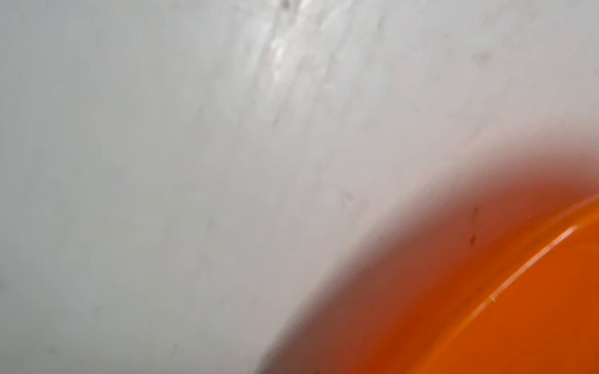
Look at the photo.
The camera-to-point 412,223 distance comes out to 9.5 centimetres.
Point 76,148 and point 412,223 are 6.1 centimetres apart.
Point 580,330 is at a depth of 14.2 centimetres.
